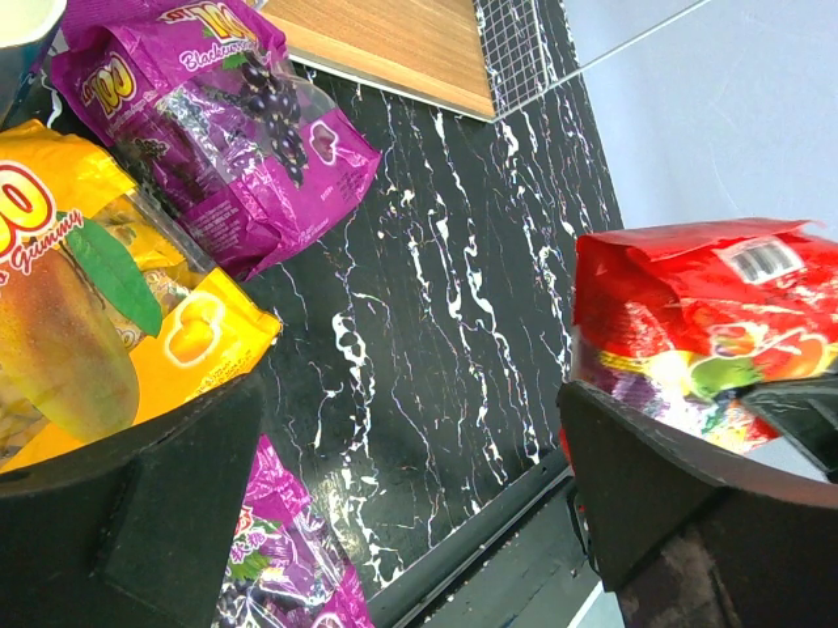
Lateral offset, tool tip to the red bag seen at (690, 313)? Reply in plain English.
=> The sideways correction needed to align the end effector with the red bag seen at (690, 313) is 124mm to the right.
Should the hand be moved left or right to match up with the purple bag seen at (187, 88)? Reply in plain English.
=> The purple bag seen at (187, 88) is positioned to the gripper's left.
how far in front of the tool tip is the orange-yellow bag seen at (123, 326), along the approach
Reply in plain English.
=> The forward distance from the fingertips along the gripper's axis to the orange-yellow bag seen at (123, 326) is 57mm.
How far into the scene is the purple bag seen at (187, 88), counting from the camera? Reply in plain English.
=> The purple bag seen at (187, 88) lies at roughly 251mm from the camera.
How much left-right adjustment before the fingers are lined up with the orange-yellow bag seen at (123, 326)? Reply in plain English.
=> Taken left-right from the claw, the orange-yellow bag seen at (123, 326) is located 127mm to the left.
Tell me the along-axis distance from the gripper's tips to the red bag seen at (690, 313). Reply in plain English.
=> Depth-wise, along the approach, the red bag seen at (690, 313) lies in front of the fingers by 71mm.
